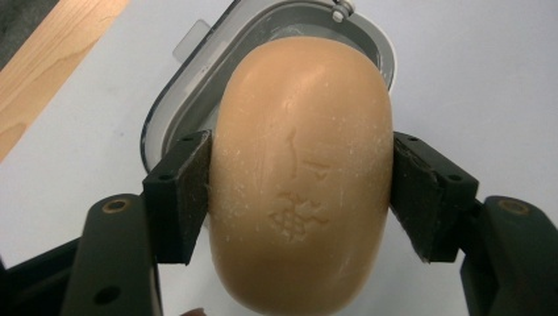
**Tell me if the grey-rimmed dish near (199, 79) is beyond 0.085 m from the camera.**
Yes.

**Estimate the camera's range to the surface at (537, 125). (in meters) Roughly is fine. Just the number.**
0.18

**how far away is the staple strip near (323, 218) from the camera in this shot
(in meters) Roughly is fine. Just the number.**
Staple strip not found.

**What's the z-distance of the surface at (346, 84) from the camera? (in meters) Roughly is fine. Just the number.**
0.08

